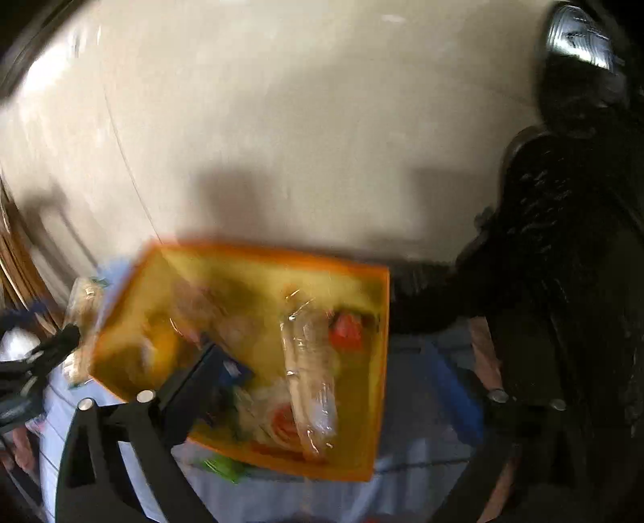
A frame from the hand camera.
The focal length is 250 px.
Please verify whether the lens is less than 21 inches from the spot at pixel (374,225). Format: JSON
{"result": true}
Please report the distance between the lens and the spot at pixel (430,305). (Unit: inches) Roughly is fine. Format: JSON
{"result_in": 11}
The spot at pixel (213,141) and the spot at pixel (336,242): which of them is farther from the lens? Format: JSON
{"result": "spot at pixel (336,242)"}
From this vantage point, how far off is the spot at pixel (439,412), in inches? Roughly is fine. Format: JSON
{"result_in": 10}
